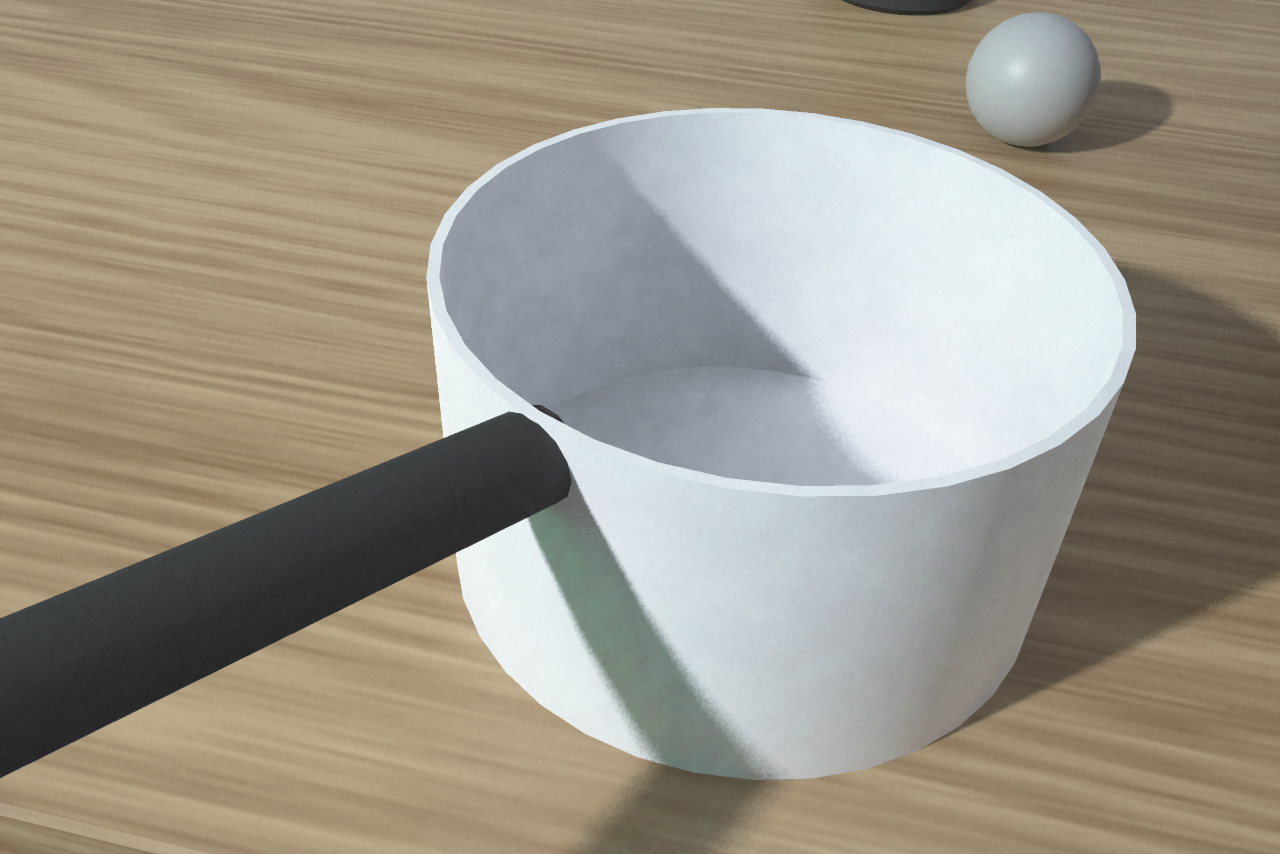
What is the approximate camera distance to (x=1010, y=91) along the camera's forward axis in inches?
21.47

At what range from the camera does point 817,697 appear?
292 millimetres

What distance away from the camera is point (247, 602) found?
21.1 cm

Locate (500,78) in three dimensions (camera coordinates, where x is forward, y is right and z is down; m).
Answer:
(0.612, -0.066, -0.165)

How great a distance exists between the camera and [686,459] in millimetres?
397

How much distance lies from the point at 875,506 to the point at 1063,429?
0.048 meters

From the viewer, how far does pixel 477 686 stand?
330mm

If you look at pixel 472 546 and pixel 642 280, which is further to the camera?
pixel 642 280

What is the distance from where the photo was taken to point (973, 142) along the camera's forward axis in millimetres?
580

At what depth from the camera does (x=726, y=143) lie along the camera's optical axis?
384 millimetres

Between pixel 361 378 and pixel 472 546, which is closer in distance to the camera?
pixel 472 546

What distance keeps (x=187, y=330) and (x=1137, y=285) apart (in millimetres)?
350

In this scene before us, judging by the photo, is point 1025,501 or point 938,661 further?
point 938,661

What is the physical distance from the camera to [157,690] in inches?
7.98

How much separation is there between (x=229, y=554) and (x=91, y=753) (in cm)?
12.9

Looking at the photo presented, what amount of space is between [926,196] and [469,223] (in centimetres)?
13.5

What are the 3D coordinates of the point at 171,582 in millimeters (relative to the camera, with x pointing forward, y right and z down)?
(205, -74, 25)
